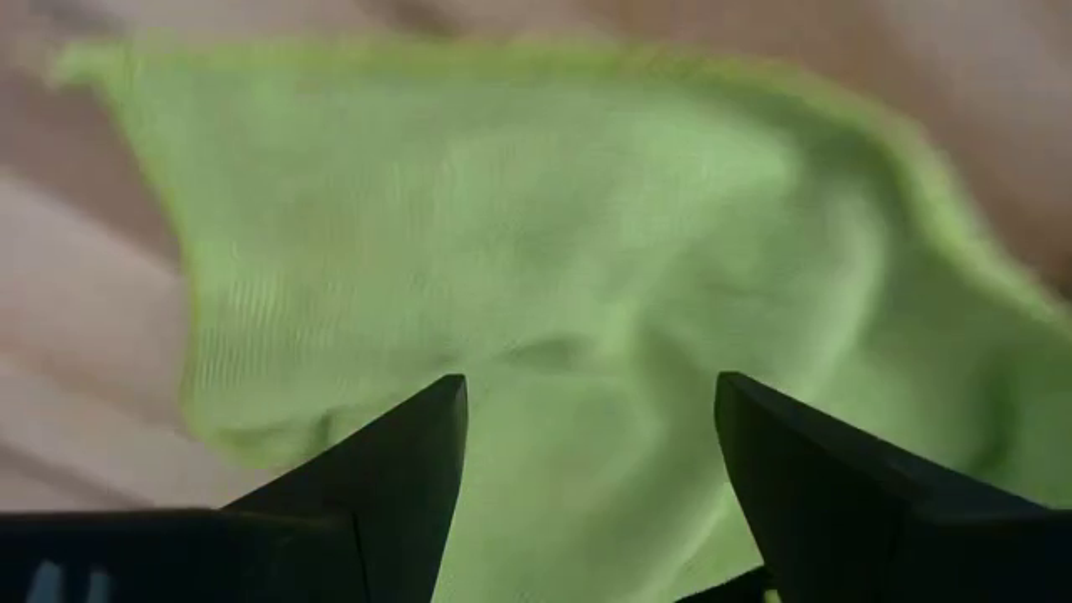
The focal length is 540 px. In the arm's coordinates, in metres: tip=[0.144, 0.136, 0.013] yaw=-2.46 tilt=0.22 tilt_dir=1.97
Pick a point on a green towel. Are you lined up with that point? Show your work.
Green towel: pixel (593, 225)
Spot straight below the gripper: (586, 333)
Error right in the image ≈ 0.000 m
Error up in the image ≈ 0.027 m
Image right, in the arm's axes = (cos(yaw), sin(yaw)) = (cos(-2.46), sin(-2.46)) = (-0.777, -0.630)
Image up, in the arm's axes = (-sin(yaw), cos(yaw)) = (0.630, -0.777)
Move = error right · image right + error up · image up = 0.000 · (-0.777, -0.630) + 0.027 · (0.630, -0.777) = (0.017, -0.021) m
Goal = tip + move = (0.144, 0.136) + (0.017, -0.021) = (0.161, 0.115) m
Distance to move = √(0.017² + (-0.021)²) = 0.027 m
Lined up (within 0.02 m)? 0.027 ≥ 0.02, so no
